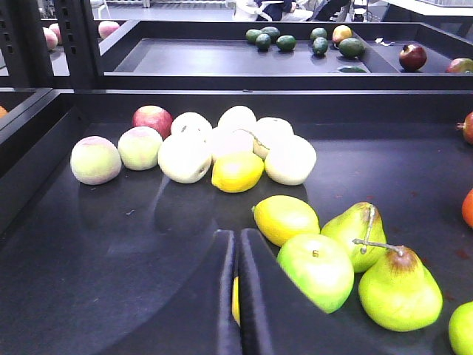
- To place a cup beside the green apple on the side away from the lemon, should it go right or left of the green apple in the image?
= right
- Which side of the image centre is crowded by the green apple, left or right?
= right
